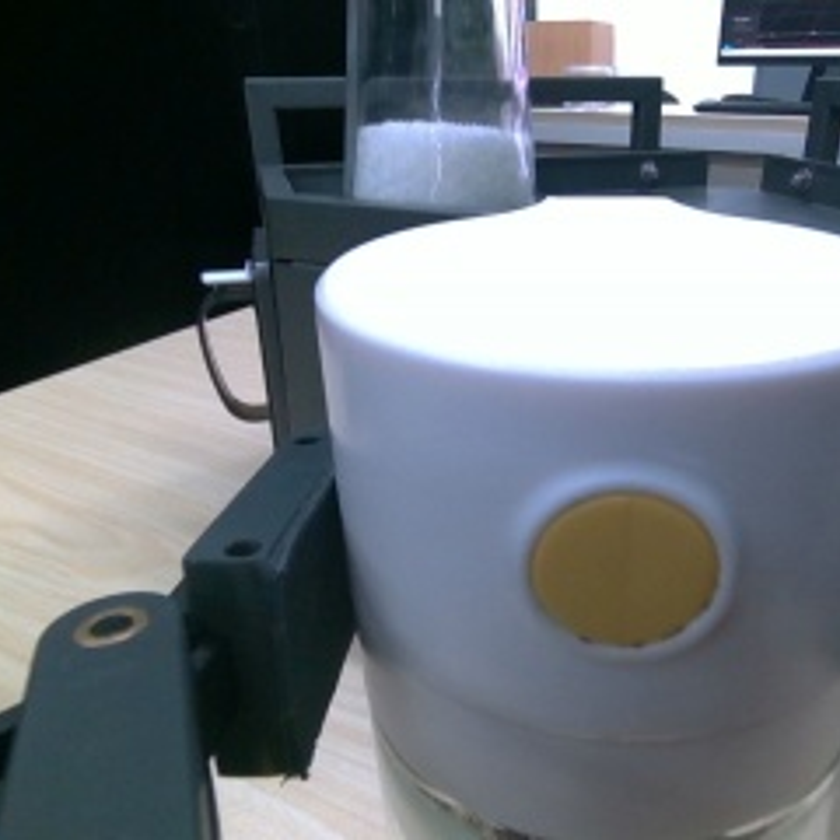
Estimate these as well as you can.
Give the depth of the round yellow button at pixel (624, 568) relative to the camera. 6 centimeters
